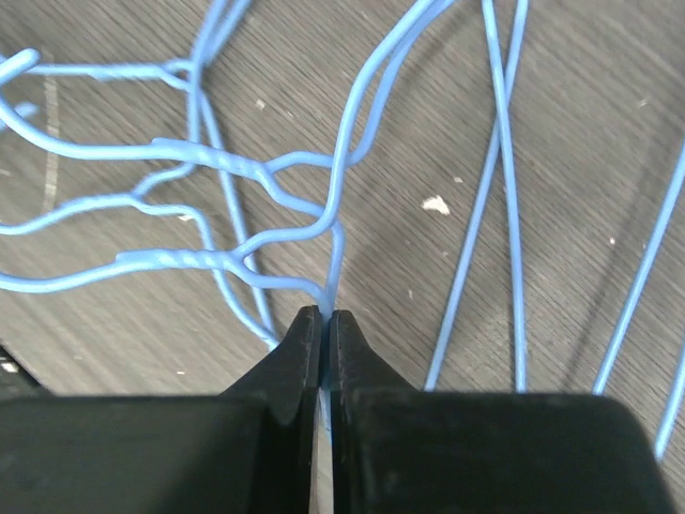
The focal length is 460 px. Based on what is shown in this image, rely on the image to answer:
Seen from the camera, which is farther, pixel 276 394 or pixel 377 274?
pixel 377 274

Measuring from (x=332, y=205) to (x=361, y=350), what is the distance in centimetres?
9.3

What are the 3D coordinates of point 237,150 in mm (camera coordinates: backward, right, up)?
(-194, -44, 45)

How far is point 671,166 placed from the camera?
0.17 meters

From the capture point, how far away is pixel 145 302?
0.21 meters

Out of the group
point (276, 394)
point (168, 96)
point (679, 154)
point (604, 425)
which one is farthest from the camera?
point (168, 96)

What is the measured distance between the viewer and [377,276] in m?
0.19

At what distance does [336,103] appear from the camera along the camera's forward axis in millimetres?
186

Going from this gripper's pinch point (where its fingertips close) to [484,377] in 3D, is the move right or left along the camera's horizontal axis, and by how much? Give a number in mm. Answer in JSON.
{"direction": "right", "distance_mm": 64}

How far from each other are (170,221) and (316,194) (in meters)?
0.07

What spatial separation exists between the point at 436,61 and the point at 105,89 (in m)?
0.14

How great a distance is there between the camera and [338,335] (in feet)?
0.37

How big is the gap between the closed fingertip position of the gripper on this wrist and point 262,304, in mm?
56

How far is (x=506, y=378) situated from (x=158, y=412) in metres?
0.18

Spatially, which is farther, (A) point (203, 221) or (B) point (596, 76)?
(A) point (203, 221)

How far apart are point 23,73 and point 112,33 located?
0.05 m

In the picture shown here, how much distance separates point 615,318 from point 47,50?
10.21 inches

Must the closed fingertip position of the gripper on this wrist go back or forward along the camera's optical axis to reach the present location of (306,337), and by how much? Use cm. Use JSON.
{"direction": "back", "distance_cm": 3.9}

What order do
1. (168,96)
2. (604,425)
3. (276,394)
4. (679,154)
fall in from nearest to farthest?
(604,425) → (276,394) → (679,154) → (168,96)

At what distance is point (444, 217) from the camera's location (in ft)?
0.61

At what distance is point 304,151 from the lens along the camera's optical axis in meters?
0.19

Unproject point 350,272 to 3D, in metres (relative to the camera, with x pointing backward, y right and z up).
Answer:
(-0.193, 0.003, -0.006)

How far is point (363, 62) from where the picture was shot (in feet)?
0.60

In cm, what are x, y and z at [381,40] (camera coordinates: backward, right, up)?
(-18.1, 1.5, 8.4)

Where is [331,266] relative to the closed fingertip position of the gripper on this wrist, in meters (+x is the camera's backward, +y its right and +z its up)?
(-0.042, 0.001, 0.016)

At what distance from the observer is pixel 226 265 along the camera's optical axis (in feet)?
0.65

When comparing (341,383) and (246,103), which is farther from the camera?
(246,103)
